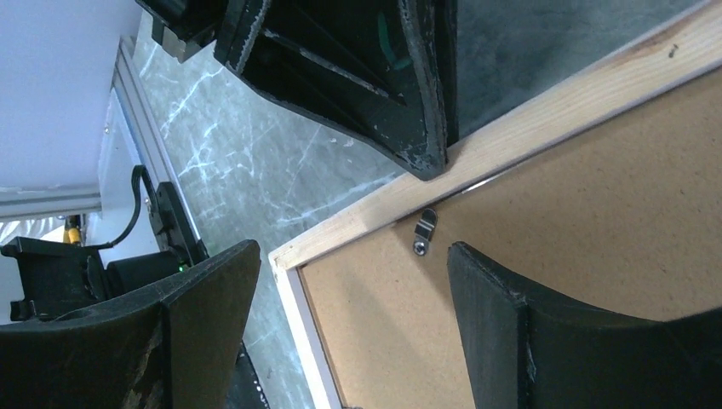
the metal clip depth (from camera) (cm) = 16.1
the metal clip lateral displacement (cm) = 3.2 right
